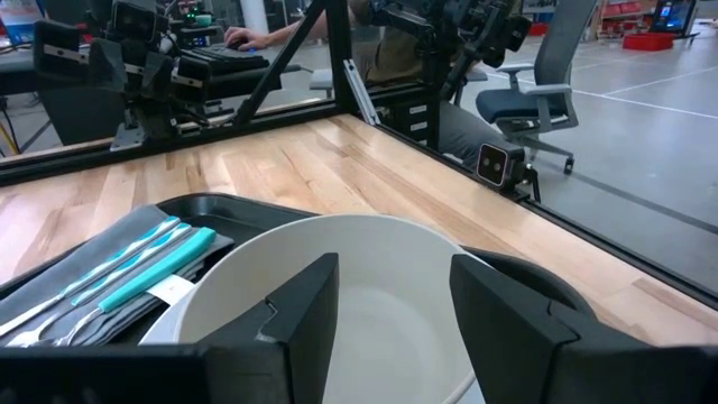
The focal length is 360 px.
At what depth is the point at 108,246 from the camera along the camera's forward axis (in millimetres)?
365

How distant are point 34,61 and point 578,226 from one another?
633mm

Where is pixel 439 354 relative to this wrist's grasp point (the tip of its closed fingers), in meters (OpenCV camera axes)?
(0.042, 0.081, 0.135)

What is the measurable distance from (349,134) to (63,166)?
18.49 inches

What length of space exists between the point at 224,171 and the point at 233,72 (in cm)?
48.3

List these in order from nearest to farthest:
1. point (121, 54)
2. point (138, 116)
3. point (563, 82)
1. point (121, 54)
2. point (138, 116)
3. point (563, 82)

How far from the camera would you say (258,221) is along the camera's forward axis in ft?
1.337

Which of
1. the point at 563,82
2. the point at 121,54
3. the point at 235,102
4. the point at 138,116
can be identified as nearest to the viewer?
the point at 121,54

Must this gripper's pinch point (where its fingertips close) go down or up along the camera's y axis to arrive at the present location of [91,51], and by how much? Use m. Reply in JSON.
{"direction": "up", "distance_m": 0.200}

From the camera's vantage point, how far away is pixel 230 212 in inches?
16.93

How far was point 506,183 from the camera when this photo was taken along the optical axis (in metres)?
0.423

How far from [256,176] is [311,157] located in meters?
0.093

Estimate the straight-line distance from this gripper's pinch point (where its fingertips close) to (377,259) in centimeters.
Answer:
17.1

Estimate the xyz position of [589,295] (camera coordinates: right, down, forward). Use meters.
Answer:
(0.182, 0.072, 0.288)

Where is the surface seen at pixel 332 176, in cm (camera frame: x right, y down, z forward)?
(-4.1, -4.0, 51.0)

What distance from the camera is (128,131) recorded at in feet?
2.179

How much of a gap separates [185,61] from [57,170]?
0.950 ft

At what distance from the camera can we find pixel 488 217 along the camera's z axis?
1.294ft

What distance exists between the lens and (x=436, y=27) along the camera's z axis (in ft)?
2.535

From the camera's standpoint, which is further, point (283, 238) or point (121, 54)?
point (121, 54)

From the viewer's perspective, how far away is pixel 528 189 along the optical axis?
0.429 metres

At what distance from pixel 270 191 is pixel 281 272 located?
24.6 cm

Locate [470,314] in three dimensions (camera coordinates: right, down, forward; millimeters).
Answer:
(27, 27, 90)

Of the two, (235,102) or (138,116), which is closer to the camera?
(138,116)

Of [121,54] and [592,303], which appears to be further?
[121,54]

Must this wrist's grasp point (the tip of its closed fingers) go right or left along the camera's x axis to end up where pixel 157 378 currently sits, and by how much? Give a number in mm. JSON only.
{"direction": "left", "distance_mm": 30}

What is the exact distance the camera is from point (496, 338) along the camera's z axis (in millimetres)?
77
